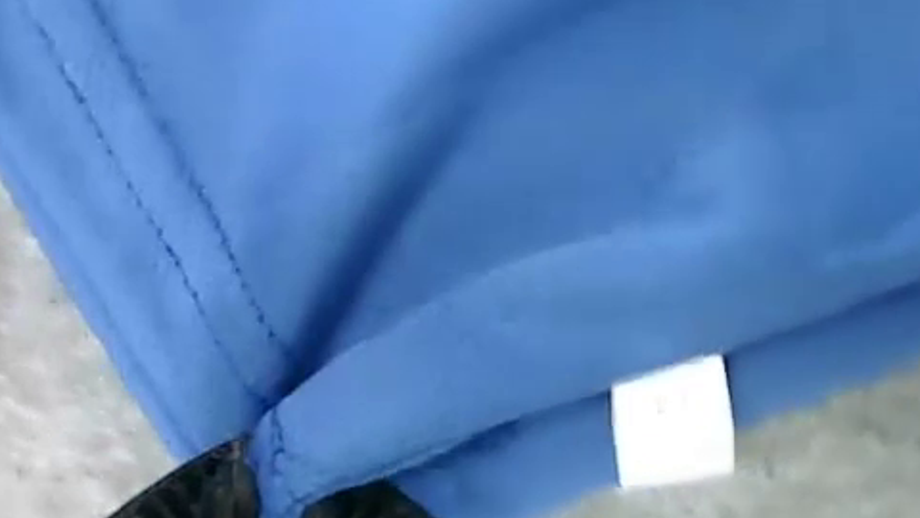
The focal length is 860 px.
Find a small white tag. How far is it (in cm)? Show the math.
Location: (671, 421)
Edges: (612, 430), (731, 414)
Size in the image = √((731 - 612)² + (430 - 414)²) = 120 px
Actual size ≈ 1.6 cm
Distance from the camera = focal length × actual size / size in the image = 860 × 1.6 / 120 = 11.5 cm
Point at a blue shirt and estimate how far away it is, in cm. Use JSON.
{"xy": [489, 162], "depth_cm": 11.2}
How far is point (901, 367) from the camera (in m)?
0.123
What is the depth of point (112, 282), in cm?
12.2
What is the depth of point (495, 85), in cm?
10.9
